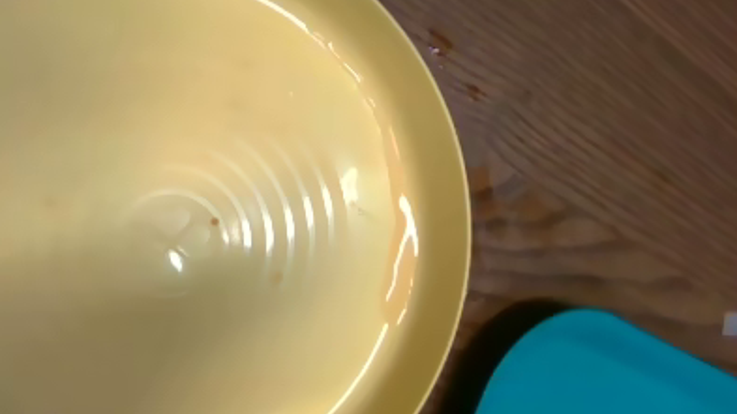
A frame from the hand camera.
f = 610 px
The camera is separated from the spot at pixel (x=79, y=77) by 17 centimeters.
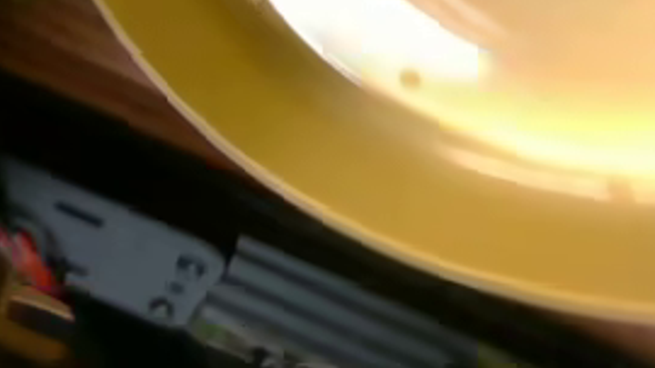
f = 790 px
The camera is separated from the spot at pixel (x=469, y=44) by 15 centimeters.
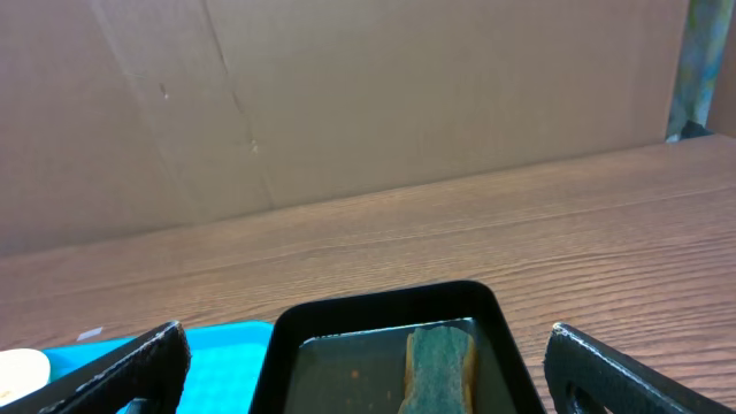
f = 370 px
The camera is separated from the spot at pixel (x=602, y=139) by 61 centimeters.
